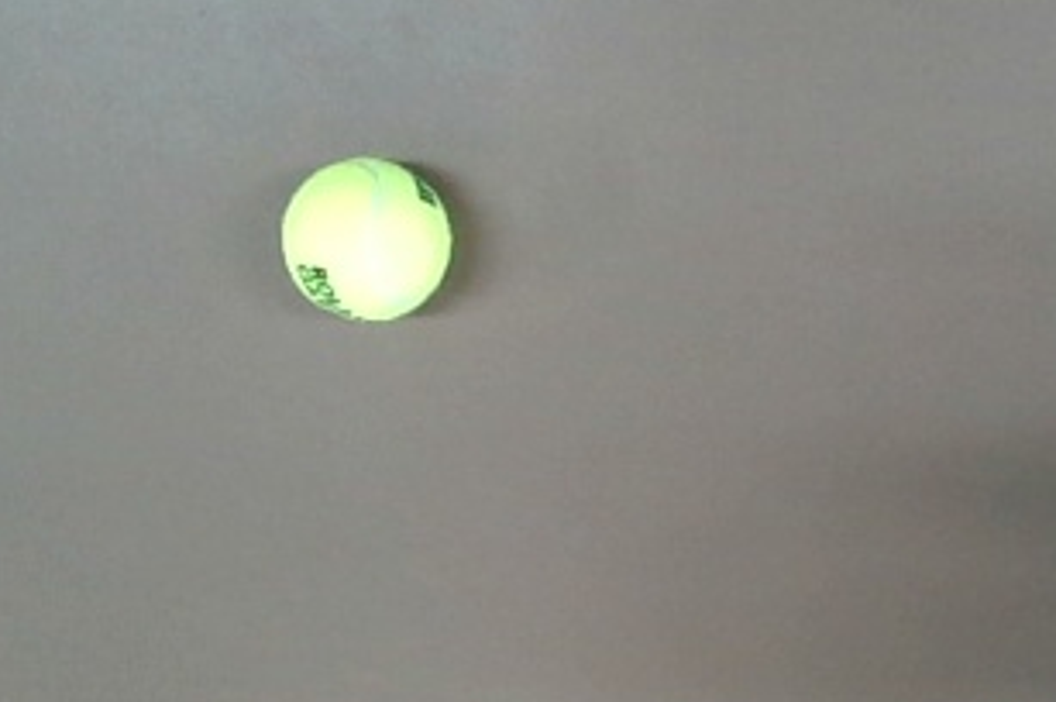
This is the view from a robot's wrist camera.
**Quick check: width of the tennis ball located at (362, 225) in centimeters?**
6.7

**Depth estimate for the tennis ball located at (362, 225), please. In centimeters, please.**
53.4

